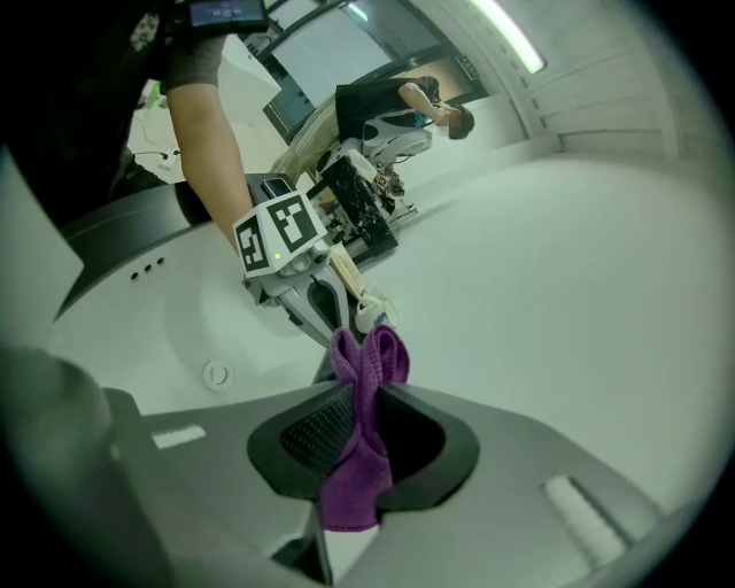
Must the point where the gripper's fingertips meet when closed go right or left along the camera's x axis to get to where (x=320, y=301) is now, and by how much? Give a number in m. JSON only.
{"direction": "left", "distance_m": 0.059}

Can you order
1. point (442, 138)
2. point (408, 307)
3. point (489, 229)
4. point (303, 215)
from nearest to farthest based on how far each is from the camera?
point (303, 215) < point (408, 307) < point (489, 229) < point (442, 138)

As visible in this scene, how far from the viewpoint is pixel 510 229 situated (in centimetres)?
48.1

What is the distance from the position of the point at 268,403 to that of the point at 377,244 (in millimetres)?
877

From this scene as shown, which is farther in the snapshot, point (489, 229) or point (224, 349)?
point (489, 229)

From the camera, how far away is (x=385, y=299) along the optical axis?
426 mm

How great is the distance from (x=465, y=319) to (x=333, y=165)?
0.846 metres

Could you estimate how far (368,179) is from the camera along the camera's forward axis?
761 mm

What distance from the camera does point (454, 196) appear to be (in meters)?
1.202

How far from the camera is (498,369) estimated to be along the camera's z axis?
219 millimetres

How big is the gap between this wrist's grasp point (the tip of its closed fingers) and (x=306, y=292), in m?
0.133

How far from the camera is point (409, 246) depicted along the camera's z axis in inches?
32.98

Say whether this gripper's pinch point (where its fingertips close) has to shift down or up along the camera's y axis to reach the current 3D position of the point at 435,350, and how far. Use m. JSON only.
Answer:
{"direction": "down", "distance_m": 0.062}

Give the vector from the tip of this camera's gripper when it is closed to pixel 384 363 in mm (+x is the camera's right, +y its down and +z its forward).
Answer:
(17, -4, 6)

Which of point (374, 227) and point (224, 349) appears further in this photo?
point (374, 227)

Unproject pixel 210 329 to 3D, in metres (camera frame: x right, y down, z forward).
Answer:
(-0.316, 0.074, 0.271)

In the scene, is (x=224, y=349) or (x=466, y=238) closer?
(x=224, y=349)

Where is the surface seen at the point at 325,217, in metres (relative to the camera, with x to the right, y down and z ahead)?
(-0.257, -0.440, 0.962)

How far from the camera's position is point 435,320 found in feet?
1.245

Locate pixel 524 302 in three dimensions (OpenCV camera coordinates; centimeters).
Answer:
(30.4, 2.1, 27.4)

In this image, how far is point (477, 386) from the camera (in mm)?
221

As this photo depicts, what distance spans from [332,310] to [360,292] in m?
0.239

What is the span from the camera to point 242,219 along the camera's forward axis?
0.496ft

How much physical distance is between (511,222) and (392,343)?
0.701m

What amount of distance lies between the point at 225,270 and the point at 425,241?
30.32 inches

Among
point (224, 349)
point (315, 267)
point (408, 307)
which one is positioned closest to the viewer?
point (315, 267)

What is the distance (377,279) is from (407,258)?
6.21 inches
